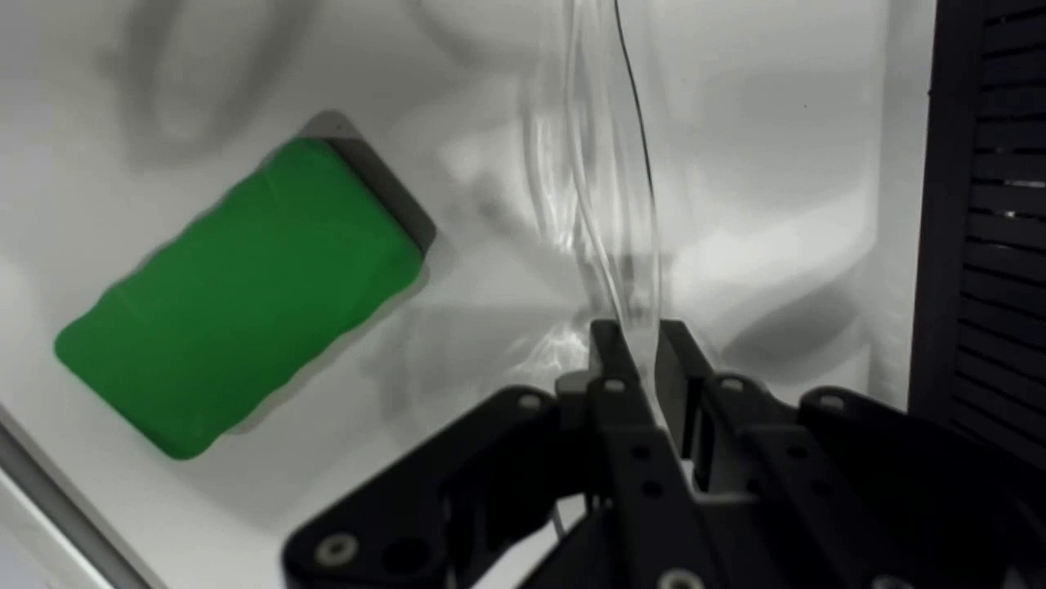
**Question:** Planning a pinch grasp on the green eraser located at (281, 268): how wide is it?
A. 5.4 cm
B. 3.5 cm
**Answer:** A.

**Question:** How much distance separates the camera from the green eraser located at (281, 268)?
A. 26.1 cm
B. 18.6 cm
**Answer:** B.

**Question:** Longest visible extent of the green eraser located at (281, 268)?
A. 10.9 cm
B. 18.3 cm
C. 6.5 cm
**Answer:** A.

